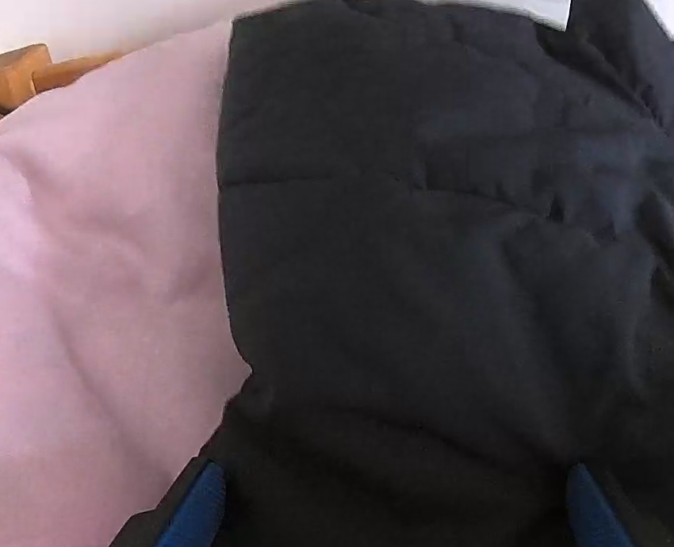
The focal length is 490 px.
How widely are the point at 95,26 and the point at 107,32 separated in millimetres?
15

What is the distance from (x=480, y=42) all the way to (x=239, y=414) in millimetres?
179

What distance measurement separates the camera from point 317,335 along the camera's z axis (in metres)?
0.113

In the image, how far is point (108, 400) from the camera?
0.414ft

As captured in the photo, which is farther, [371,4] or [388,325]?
[371,4]

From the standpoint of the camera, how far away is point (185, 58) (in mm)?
231

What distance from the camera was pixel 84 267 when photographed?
157 millimetres

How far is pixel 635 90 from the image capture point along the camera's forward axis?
20.6 cm

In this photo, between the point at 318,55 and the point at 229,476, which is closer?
the point at 229,476

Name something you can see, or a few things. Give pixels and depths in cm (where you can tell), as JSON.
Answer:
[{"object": "dark navy padded jacket", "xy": [508, 272]}, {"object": "pink bed cover", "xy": [32, 313], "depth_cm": 13.8}]

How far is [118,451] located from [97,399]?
0.059 feet

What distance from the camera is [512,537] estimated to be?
9.1 centimetres

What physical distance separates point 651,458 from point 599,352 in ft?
0.102

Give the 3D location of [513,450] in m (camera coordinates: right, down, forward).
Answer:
(0.040, 0.040, 0.100)

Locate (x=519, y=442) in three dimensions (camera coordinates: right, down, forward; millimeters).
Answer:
(42, 39, 101)

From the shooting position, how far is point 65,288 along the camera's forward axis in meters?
0.150

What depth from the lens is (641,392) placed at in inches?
4.04

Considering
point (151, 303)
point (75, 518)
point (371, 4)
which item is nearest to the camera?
point (75, 518)
